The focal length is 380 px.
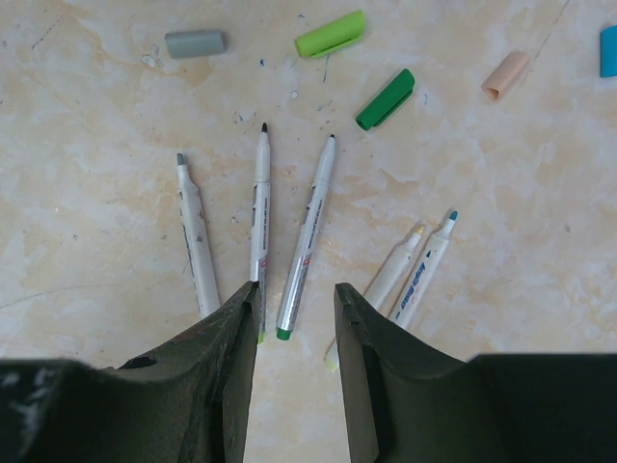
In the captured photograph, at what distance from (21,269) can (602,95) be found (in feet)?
1.271

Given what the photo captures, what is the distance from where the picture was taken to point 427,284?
24.5 cm

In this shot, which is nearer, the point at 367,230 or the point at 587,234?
the point at 367,230

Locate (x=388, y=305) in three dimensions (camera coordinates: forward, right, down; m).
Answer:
(0.249, 0.053, 0.047)

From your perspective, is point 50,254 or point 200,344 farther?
point 50,254

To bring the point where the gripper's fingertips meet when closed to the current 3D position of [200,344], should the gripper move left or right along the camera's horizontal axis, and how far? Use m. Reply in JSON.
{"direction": "left", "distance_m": 0.020}

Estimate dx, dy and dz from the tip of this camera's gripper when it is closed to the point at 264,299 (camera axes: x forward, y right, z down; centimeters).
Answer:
(8.6, -2.3, 2.0)

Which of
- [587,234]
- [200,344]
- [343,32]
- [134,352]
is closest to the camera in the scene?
[200,344]

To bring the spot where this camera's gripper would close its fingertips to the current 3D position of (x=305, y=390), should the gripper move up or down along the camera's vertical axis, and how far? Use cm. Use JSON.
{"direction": "down", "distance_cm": 8.5}

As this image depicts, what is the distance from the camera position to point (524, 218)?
0.852 feet

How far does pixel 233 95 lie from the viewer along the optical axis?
0.725ft

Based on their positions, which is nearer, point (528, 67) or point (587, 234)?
point (528, 67)

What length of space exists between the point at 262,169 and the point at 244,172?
13mm

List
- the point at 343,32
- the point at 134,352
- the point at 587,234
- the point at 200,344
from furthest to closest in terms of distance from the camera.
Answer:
the point at 587,234 → the point at 134,352 → the point at 343,32 → the point at 200,344

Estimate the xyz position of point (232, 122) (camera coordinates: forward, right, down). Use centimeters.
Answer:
(22.3, -4.5, -6.6)

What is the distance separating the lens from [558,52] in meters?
0.246

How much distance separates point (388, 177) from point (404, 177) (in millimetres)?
11

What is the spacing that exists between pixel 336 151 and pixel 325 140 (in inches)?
0.40

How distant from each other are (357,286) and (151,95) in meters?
0.171

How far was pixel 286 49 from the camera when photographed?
22.2cm

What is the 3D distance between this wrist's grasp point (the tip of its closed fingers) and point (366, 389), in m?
0.076

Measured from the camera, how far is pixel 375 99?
0.226m

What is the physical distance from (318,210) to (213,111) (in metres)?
0.085

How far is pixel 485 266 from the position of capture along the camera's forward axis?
10.27 inches

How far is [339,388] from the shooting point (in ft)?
0.848

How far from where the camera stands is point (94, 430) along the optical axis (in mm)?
36

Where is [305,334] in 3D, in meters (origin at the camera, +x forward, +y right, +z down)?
(0.249, -0.002, 0.066)
